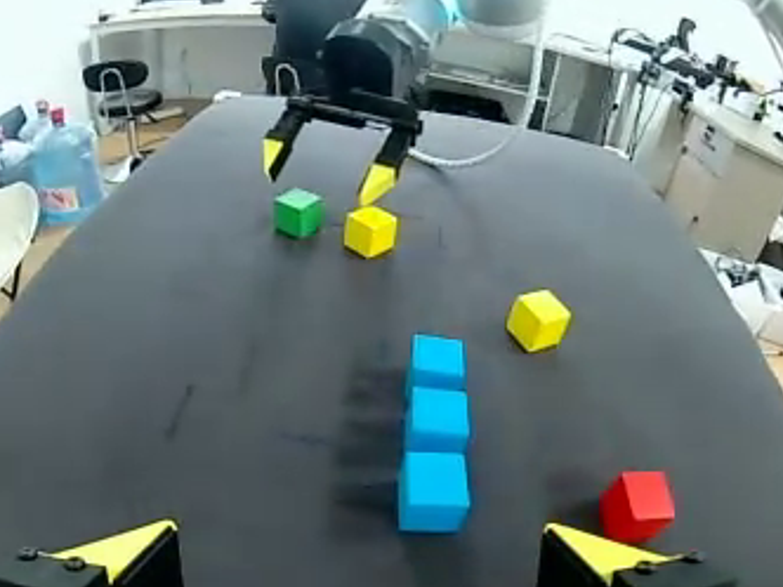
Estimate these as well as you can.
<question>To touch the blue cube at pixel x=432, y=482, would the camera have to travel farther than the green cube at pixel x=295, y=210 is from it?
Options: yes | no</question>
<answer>no</answer>
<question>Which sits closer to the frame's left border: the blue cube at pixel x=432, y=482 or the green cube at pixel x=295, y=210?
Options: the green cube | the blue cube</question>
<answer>the green cube</answer>
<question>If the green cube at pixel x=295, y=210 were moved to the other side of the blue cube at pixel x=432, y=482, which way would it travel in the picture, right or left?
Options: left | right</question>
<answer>right</answer>
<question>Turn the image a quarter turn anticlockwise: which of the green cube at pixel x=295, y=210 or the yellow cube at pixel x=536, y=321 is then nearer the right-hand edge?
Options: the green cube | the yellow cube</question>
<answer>the yellow cube</answer>
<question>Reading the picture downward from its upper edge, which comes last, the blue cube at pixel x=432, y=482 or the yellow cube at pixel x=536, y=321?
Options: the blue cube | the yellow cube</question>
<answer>the blue cube</answer>
